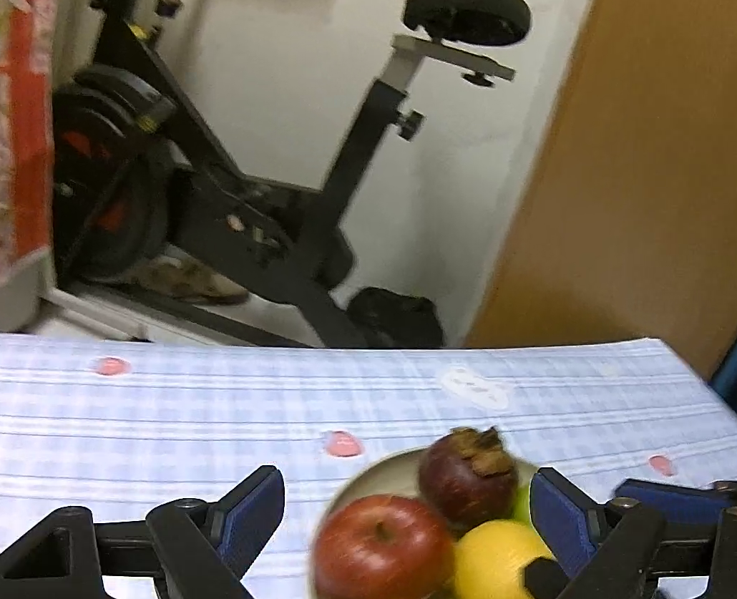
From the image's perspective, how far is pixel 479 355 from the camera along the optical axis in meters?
0.47

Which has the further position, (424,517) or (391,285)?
(391,285)

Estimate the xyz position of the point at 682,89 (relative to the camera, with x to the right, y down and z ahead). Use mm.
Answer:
(312, -222, 447)

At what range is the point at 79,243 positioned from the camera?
1.09 metres

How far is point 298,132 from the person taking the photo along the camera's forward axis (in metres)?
1.20

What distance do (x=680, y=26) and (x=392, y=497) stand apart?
0.51 metres

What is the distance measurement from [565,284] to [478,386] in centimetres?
22.7

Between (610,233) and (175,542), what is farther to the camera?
(610,233)

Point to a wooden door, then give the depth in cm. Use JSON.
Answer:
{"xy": [700, 117], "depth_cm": 45.3}

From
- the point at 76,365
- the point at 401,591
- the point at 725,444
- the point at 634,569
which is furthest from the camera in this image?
the point at 725,444

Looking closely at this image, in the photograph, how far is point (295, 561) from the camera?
0.856 ft

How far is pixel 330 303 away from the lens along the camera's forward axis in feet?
3.53

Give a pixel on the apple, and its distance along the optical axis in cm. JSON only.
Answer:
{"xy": [383, 553], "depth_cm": 21.5}

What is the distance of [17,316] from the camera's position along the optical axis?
966 mm

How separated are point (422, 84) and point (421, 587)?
3.492 ft

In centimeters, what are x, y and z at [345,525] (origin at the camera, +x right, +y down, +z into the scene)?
(-1.1, 10.1, 22.4)

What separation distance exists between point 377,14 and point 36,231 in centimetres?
84.2

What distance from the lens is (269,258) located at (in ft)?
3.39

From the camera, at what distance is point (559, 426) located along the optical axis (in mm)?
400
